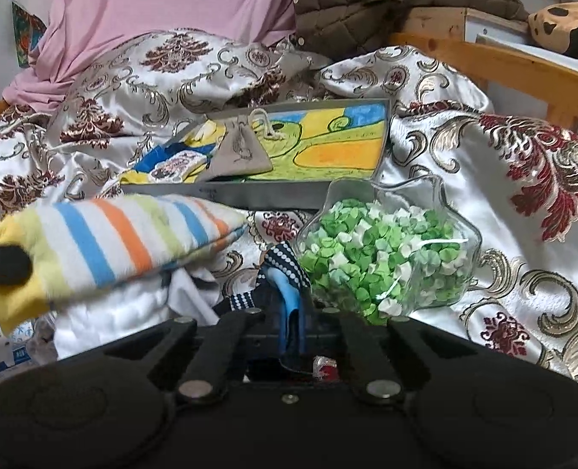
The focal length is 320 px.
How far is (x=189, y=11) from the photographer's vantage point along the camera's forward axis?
0.830 metres

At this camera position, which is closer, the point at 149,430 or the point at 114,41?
the point at 149,430

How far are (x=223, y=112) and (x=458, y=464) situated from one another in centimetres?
61.9

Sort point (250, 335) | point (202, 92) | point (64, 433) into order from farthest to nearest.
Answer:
point (202, 92) > point (250, 335) > point (64, 433)

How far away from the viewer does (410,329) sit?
0.270ft

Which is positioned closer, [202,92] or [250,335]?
[250,335]

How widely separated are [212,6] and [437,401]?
116.4cm

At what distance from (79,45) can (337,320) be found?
1.118 meters

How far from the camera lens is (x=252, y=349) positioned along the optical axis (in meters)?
0.090

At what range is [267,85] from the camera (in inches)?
25.00

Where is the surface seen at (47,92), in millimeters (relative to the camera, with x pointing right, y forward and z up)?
(-707, 660, 409)

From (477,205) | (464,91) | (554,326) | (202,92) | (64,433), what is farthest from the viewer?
(202,92)

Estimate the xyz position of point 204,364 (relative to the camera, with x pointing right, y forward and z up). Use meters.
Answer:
(-0.019, 0.066, -0.029)

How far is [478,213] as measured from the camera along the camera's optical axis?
225 millimetres

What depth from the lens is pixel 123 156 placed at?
54.2 cm

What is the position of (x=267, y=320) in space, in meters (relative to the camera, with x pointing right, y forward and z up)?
(-0.007, 0.102, -0.028)

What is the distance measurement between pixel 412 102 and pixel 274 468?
0.486 metres

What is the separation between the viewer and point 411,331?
0.081 m

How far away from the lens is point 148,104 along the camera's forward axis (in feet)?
1.828

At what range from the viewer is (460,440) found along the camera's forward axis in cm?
4.0

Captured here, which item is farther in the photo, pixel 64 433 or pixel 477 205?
pixel 477 205

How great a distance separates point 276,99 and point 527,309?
2.087 ft

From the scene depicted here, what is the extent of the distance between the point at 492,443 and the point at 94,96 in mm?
786
